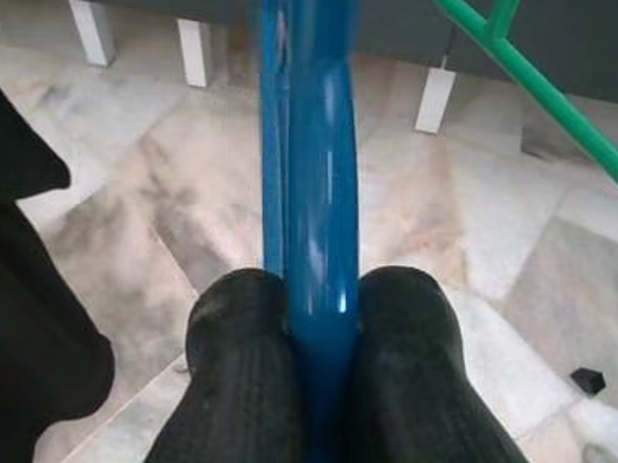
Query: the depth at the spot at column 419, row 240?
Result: 97.6cm
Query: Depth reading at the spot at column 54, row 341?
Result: 64.7cm
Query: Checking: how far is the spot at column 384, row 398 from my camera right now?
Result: 6.8cm
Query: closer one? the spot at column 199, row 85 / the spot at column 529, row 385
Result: The spot at column 529, row 385
